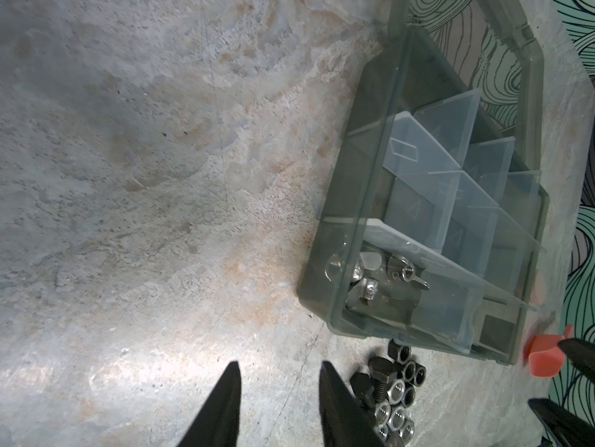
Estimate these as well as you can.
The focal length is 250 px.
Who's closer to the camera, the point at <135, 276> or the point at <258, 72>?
point at <135, 276>

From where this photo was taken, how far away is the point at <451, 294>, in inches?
9.6

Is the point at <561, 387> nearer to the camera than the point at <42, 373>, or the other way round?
point at <42, 373>

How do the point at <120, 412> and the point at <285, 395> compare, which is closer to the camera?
point at <120, 412>

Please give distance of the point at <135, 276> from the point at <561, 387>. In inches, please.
34.1

